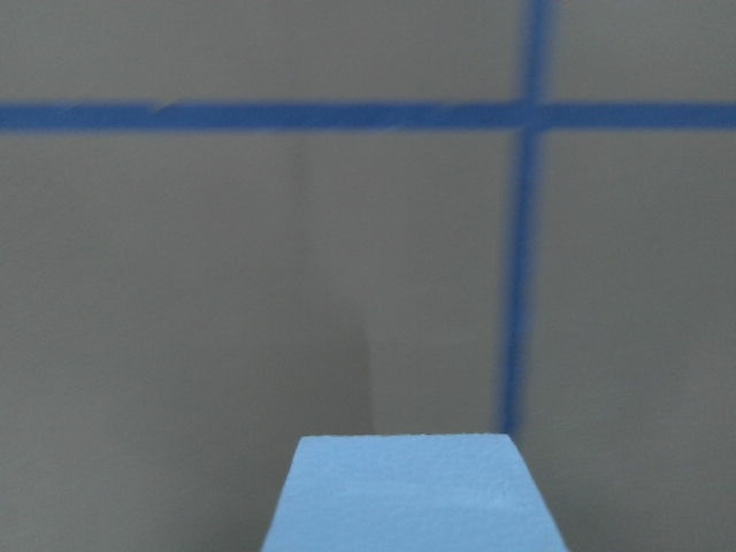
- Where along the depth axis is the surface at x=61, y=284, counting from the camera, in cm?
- I'd estimate 19.7 cm.
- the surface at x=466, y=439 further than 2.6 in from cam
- Yes
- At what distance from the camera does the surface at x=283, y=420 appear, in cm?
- Estimated at 20.7 cm.
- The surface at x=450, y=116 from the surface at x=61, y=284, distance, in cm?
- ~15.7 cm
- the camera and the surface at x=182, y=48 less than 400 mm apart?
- Yes
